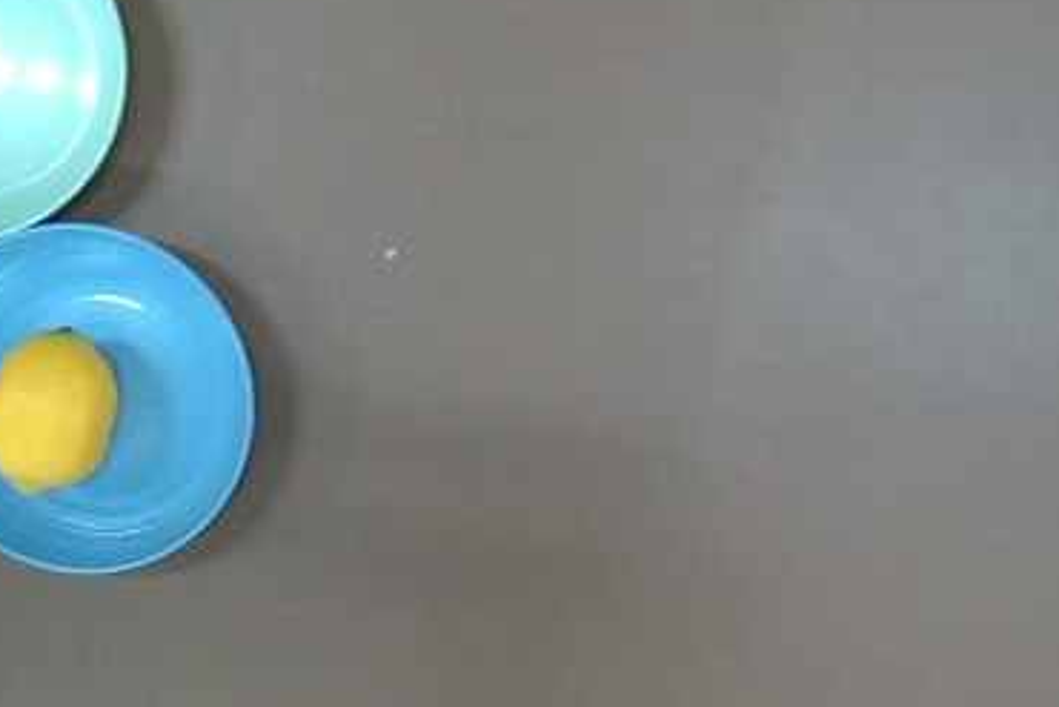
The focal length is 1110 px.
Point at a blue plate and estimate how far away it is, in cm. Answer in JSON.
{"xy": [173, 482], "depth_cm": 64.1}
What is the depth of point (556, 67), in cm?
62.5
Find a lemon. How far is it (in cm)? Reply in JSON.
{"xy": [52, 407], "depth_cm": 58.5}
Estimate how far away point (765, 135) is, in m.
0.627
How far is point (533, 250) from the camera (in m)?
0.637
